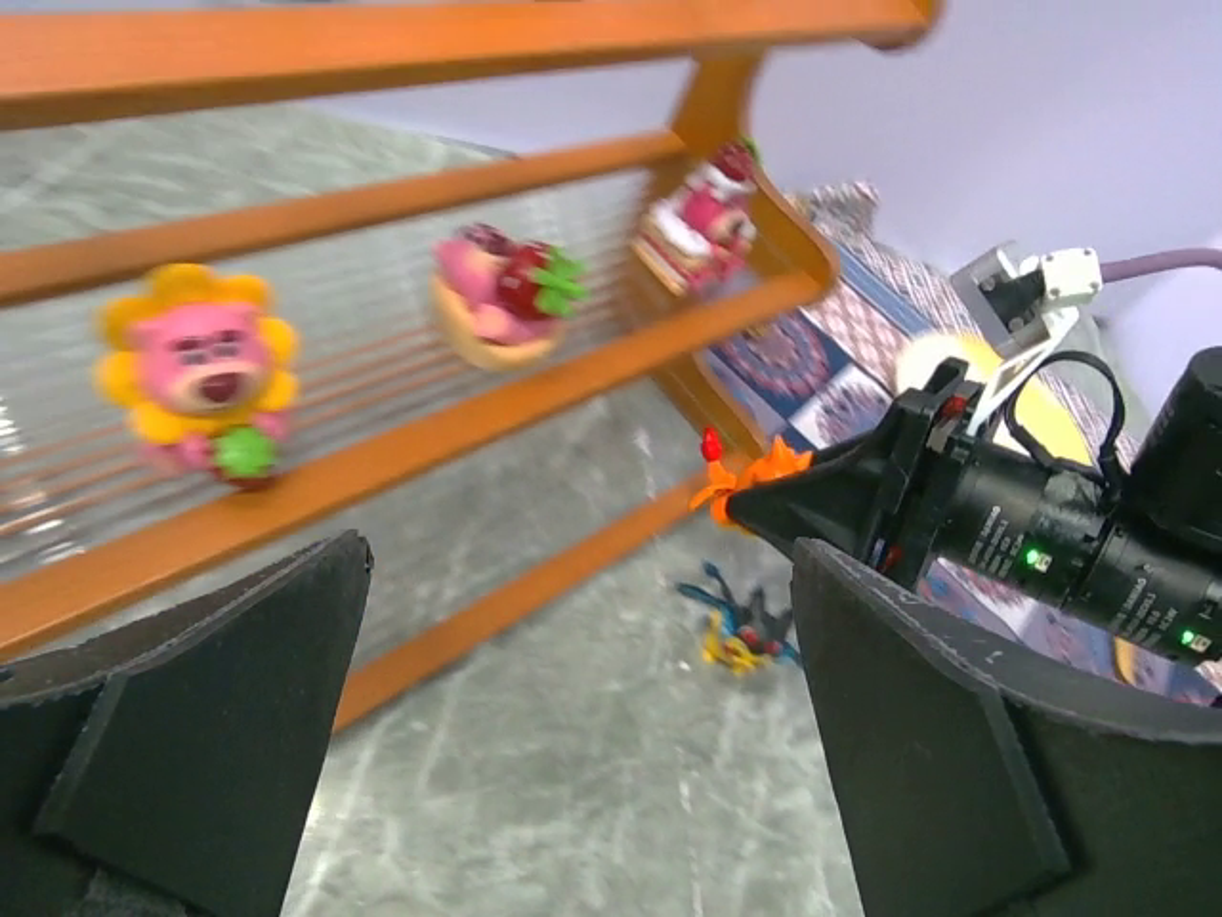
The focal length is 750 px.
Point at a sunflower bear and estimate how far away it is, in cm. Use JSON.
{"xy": [197, 362], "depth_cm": 21.9}
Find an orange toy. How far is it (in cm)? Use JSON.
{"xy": [783, 459], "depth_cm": 38.6}
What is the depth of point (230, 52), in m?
0.16
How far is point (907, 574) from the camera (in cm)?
32.7
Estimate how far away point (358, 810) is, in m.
0.35
